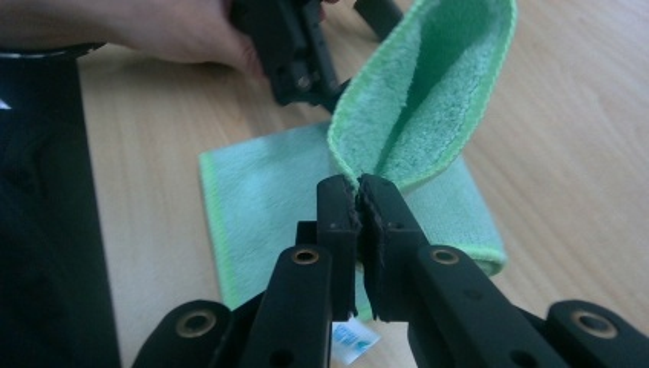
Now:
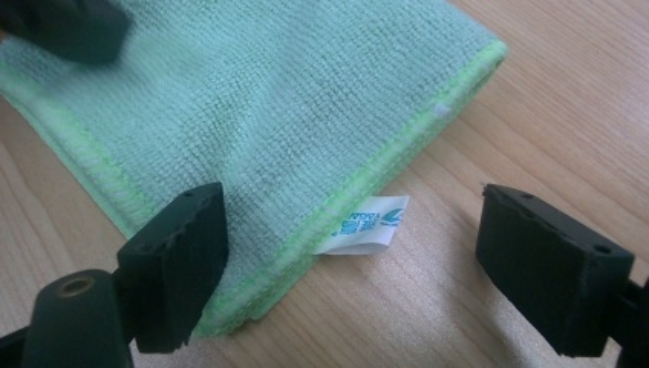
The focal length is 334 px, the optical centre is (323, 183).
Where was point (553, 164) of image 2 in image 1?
[578, 265]
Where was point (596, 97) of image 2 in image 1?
[620, 229]
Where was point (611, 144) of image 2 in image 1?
[622, 263]
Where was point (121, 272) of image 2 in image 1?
on the gripper
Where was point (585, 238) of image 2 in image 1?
on the gripper
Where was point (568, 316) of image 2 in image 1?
on the gripper
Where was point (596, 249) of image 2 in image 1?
on the gripper
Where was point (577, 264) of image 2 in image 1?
on the gripper
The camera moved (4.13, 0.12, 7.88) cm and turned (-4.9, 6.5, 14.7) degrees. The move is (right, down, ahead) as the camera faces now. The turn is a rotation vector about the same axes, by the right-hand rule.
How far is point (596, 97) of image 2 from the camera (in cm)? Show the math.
In image 1: (620, 229)
Lens distortion: small
With the camera's turn undone = (620, 229) rotated by (4.9, -6.5, -14.7) degrees = (557, 132)
Parallax in x = 557 − 596 = -39 px
Pixels from centre = 557 − 323 = 234 px
Depth = (focal length × move right − pixels from centre × move ahead) / parallax = (334 × 4.13 − 234 × 7.88) / (-39) = (1379.42 − 1843.92) / (-39) = -464.5 / (-39) = 11.9 cm
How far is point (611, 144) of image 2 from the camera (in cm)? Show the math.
In image 1: (622, 263)
Lens distortion: small
With the camera's turn undone = (622, 263) rotated by (4.9, -6.5, -14.7) degrees = (564, 162)
Parallax in x = 564 − 611 = -47 px
Pixels from centre = 564 − 323 = 241 px
Depth = (focal length × move right − pixels from centre × move ahead) / parallax = (334 × 4.13 − 241 × 7.88) / (-47) = (1379.42 − 1899.08) / (-47) = -519.66 / (-47) = 11.1 cm
